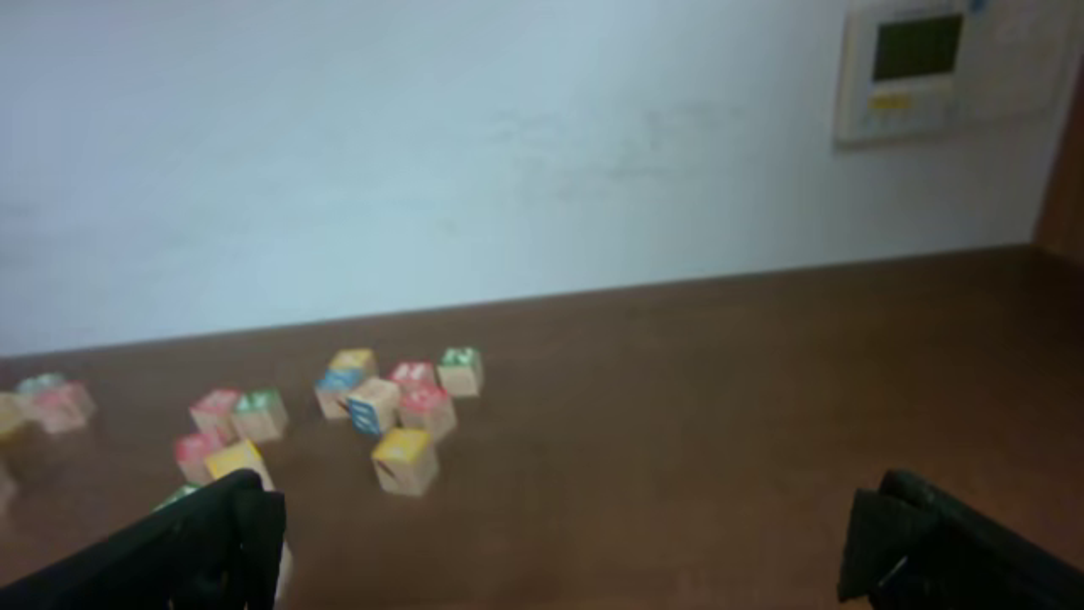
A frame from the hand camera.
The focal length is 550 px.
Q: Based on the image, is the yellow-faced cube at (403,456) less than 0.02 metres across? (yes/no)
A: no
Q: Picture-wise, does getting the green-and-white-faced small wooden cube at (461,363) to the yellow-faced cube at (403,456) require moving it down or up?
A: down
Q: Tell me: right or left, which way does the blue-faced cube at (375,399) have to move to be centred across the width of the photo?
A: right
